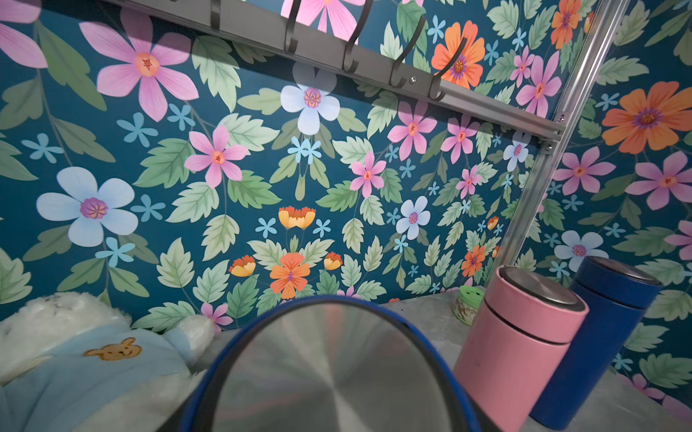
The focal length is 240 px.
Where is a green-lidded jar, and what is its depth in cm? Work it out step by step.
Location: (467, 303)
Edge pixels: (460, 320), (474, 286)
Apparent span = sqrt((474 - 460)^2 + (320 - 286)^2) = 37 px
True span: about 8.3 cm
Depth = focal length * true span / apparent span = 240 * 8.3 / 37 = 53.8 cm
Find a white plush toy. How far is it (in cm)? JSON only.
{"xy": [90, 374], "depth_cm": 19.5}
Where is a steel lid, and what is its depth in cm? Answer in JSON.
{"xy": [534, 284], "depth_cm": 20.0}
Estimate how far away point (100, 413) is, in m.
0.176
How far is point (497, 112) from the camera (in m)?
0.452
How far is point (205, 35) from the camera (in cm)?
27.1
